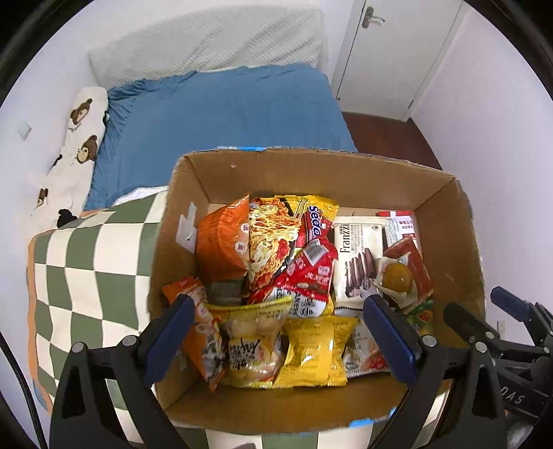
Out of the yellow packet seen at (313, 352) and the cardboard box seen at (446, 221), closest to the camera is the yellow packet.
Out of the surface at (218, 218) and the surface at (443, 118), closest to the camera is the surface at (218, 218).
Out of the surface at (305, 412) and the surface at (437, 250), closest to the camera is the surface at (305, 412).
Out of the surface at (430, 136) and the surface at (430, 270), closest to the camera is the surface at (430, 270).
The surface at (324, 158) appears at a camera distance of 20 centimetres.
